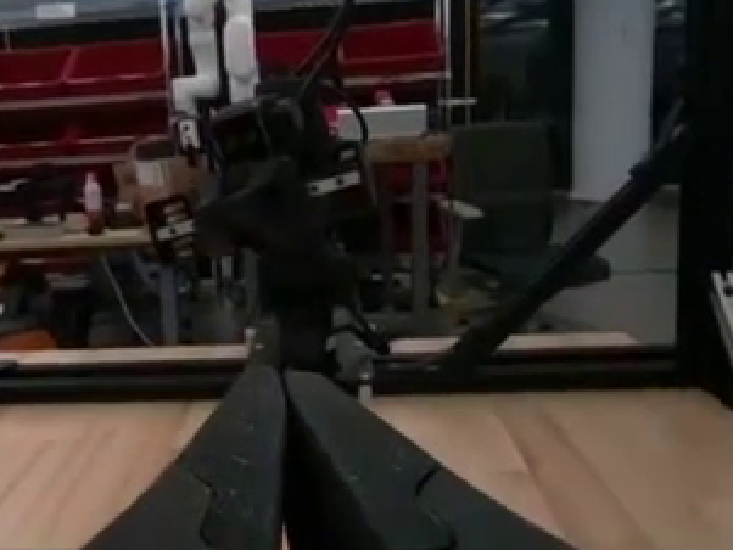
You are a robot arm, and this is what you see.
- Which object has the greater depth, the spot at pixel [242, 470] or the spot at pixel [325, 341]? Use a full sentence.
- From the camera's viewpoint, the farther of the spot at pixel [242, 470] and the spot at pixel [325, 341] is the spot at pixel [325, 341].
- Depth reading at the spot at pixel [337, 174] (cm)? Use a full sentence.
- From the viewpoint of this photo, the spot at pixel [337, 174] is 60 centimeters away.
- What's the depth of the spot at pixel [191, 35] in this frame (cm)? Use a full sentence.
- The estimated depth of the spot at pixel [191, 35] from the camera is 245 centimeters.
